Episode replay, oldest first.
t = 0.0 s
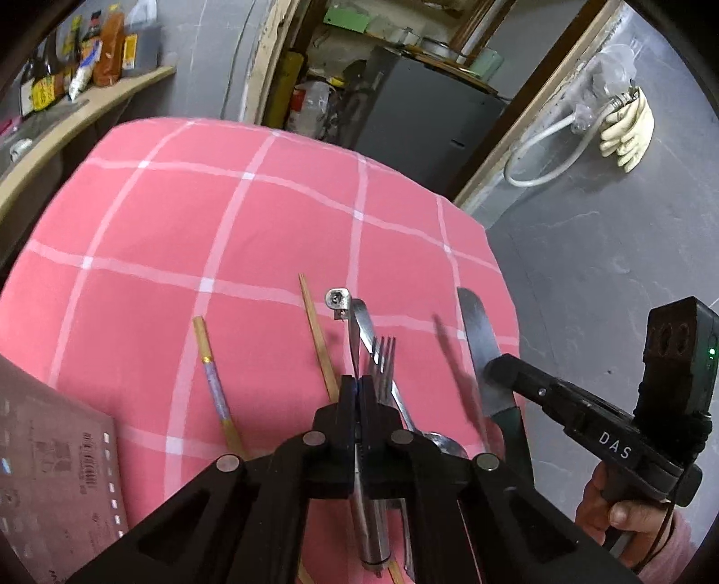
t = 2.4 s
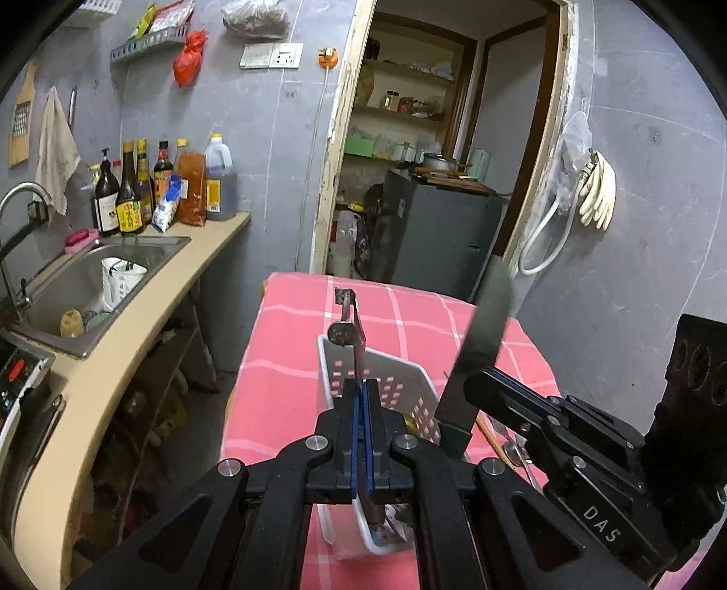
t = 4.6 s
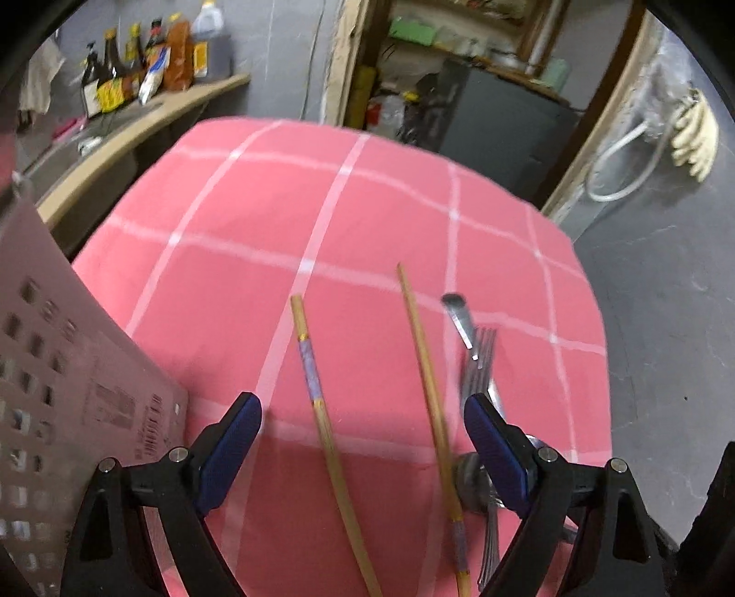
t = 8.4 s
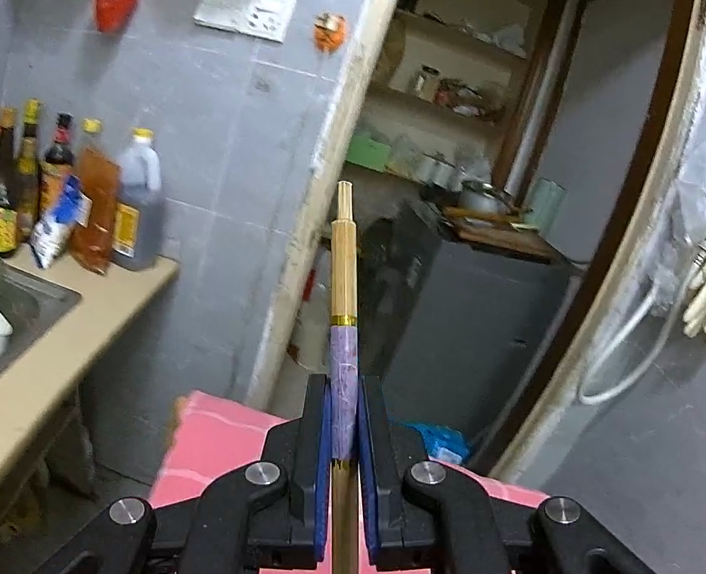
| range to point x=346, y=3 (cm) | 64.4 |
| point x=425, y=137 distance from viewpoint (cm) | 201.1 |
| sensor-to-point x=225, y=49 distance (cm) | 66.8 |
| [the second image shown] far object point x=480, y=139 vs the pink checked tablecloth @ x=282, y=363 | point x=480, y=139 |
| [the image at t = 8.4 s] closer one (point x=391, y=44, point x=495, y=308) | point x=495, y=308 |
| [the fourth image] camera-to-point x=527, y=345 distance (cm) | 134.5 |
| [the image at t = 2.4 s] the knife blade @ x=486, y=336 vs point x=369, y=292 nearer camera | knife blade @ x=486, y=336 |
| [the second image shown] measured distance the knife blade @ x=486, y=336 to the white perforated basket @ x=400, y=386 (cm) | 8.6 |
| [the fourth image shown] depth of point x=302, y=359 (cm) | 191.9 |
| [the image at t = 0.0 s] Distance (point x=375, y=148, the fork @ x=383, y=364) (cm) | 105.3 |
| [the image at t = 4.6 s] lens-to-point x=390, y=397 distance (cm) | 15.3 |
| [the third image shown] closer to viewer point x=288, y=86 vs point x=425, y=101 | point x=288, y=86 |
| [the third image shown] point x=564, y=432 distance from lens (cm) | 15.7 |
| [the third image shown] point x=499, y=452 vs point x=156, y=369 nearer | point x=499, y=452 |
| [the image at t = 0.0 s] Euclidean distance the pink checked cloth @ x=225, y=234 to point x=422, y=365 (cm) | 17.5 |
